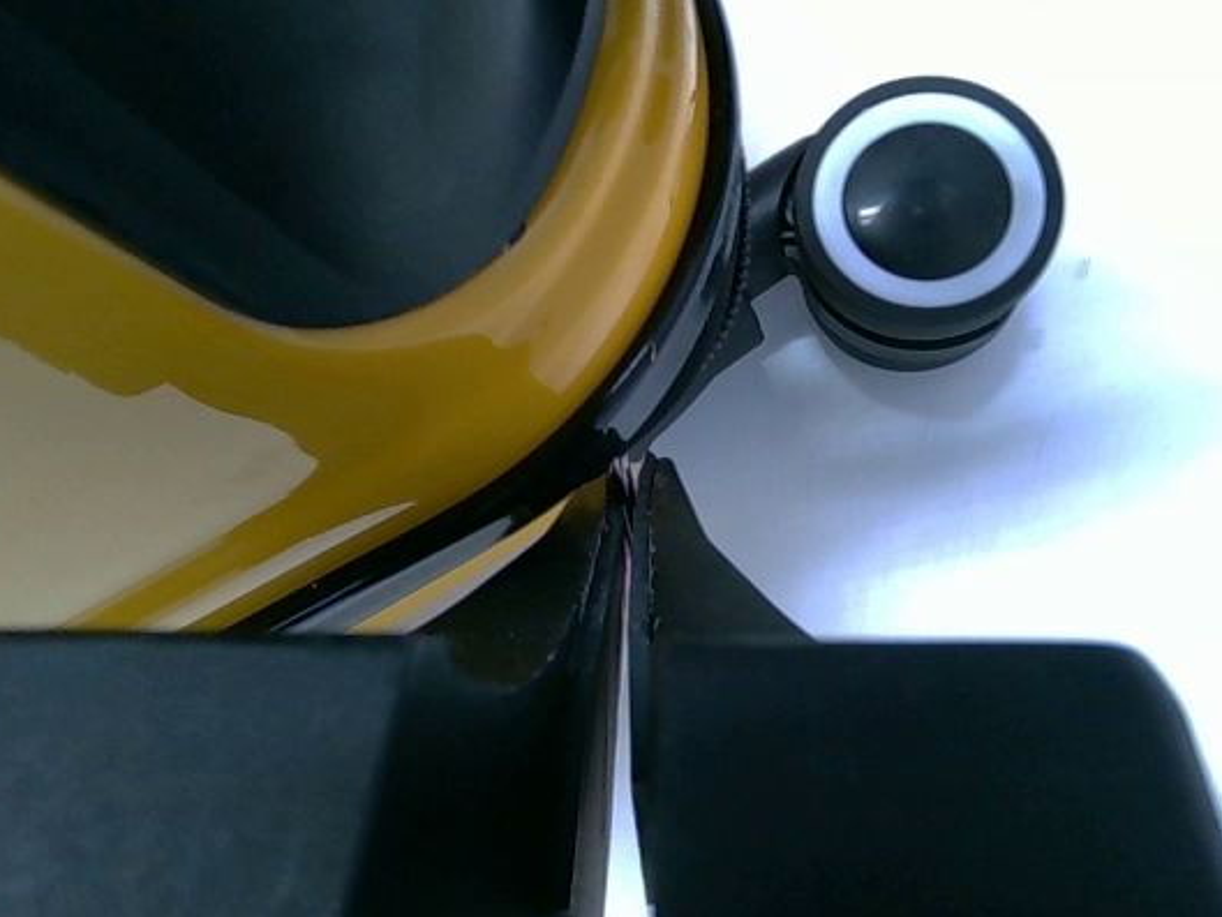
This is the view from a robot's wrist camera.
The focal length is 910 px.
Tell me how far into the scene the item at pixel column 929, row 218 sits, measured from the camera. Use a full sentence.
Answer:
Measured from the camera, the item at pixel column 929, row 218 is 18.0 centimeters away.
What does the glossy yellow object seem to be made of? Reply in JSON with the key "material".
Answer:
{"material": "plastic"}
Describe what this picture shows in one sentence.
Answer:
Dark gripper fingers are close to the edge of a shiny yellow and black object, which has a round black part with a silver ring beside it, on a white surface.
For my lab report, what is the width of the item at pixel column 929, row 218? Use a full sentence.
Answer:
Width-wise, the item at pixel column 929, row 218 comes in at 5.1 centimeters.
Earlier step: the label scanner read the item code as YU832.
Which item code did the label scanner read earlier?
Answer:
The label scanner read the item code YU832.
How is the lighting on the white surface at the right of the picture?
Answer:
Very bright, partly overexposed
